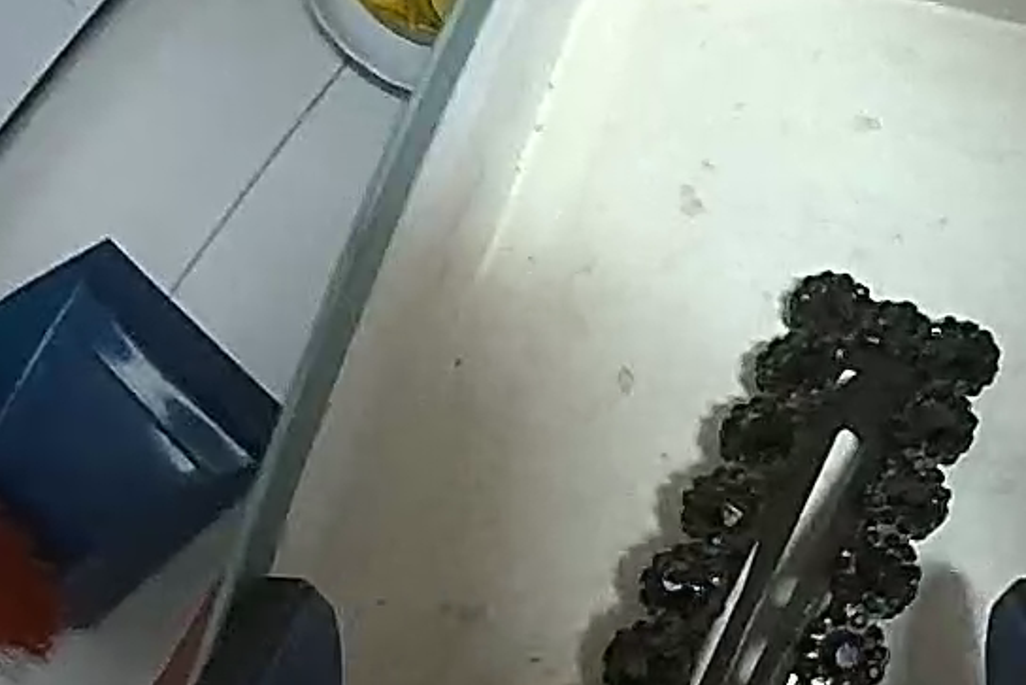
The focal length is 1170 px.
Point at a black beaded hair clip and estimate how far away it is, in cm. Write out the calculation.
Pixel: (747, 651)
Opposite edges: (666, 546), (887, 649)
Size in pixels = √((887 − 666)² + (649 − 546)²) = 244 px
True size ≈ 2.9 cm
Depth = focal length × true size / size in pixels = 1170 × 2.9 / 244 = 13.9 cm
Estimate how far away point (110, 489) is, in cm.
72.5
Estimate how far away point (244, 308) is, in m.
0.79
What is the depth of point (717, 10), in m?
0.17
